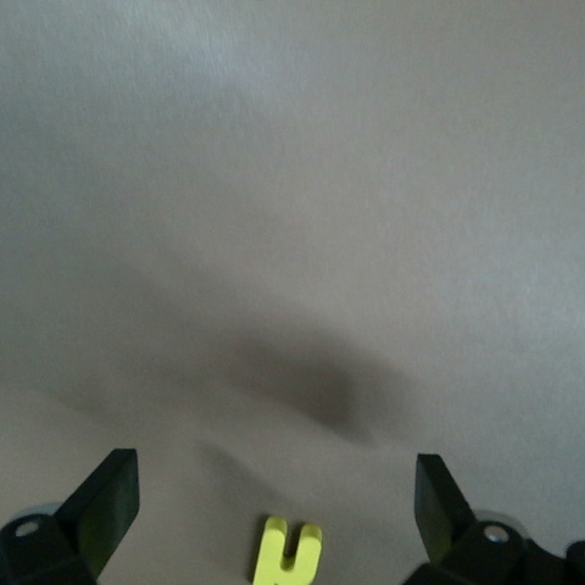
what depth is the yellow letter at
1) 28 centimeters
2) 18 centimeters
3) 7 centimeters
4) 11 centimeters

2)

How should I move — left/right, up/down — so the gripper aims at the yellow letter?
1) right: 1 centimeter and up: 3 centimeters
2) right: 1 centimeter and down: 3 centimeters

2)

